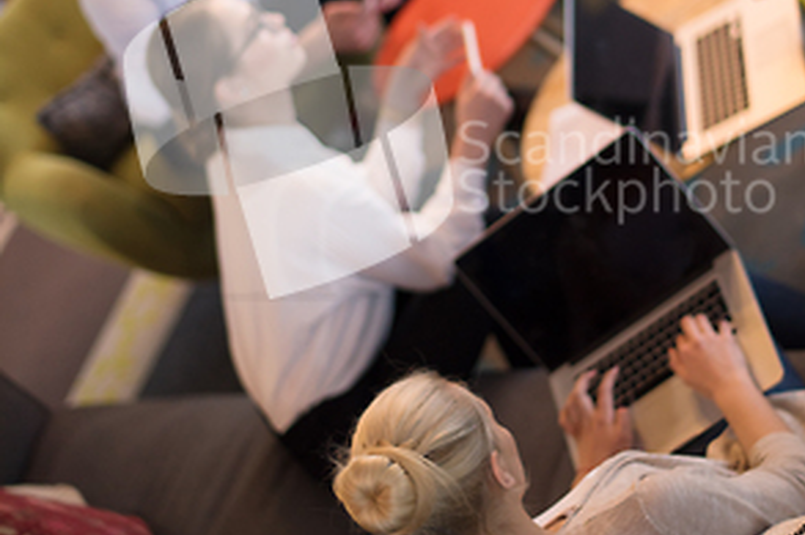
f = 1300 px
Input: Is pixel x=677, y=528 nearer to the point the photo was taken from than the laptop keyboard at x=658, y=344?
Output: Yes
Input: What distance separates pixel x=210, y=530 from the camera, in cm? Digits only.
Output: 198
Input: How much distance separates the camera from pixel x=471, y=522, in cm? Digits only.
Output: 122
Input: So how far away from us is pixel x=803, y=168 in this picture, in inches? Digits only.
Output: 85
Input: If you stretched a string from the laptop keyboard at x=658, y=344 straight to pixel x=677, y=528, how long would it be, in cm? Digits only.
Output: 38
